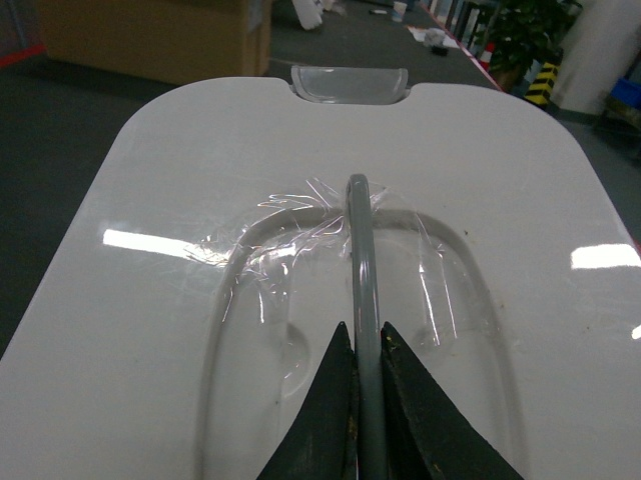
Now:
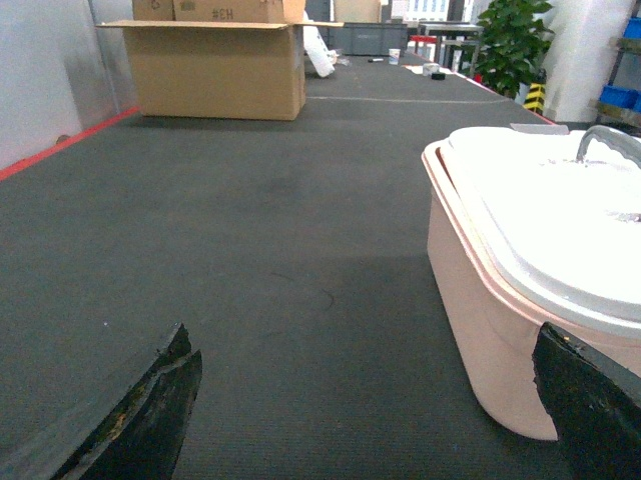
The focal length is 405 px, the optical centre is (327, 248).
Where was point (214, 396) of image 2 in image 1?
out of view
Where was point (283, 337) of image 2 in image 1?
out of view
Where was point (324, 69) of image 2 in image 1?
[308, 20]
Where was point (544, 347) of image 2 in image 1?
on the gripper
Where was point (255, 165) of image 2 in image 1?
hidden
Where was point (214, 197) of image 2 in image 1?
hidden
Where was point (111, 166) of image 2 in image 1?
out of view
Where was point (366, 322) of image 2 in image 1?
out of view
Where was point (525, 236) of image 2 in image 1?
out of view
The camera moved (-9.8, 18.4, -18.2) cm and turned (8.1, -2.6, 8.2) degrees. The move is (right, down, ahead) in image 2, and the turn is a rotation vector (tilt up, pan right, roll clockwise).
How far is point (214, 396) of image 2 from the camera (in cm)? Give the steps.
In image 1: out of view, so can't triangulate
Depth ≈ 34.4 cm
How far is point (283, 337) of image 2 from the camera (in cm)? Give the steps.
In image 1: out of view, so can't triangulate
Depth ≈ 40.5 cm
